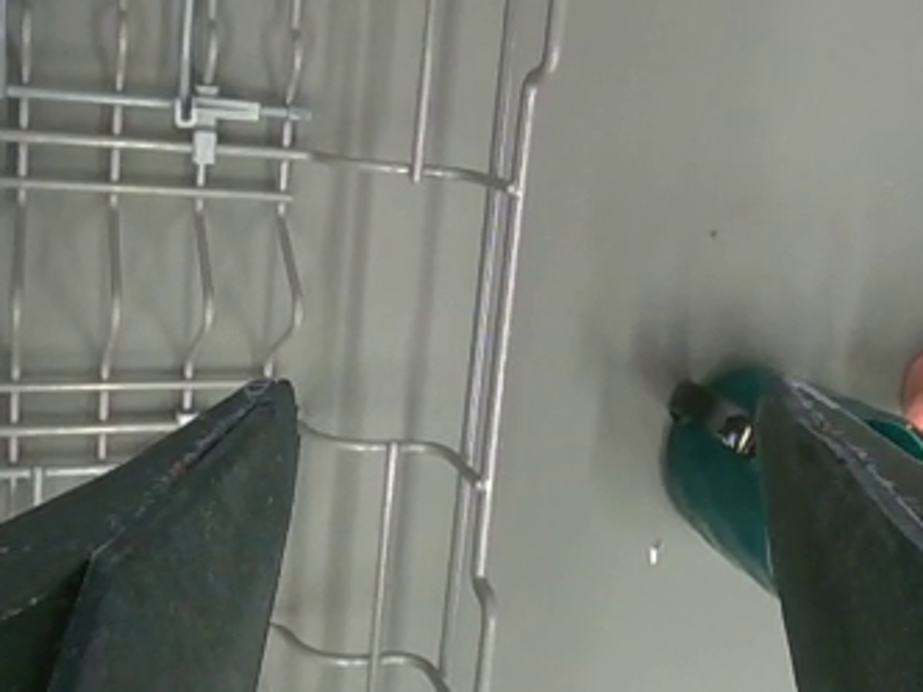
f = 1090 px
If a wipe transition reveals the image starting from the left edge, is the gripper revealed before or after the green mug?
Before
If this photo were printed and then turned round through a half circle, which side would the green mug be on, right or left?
Left
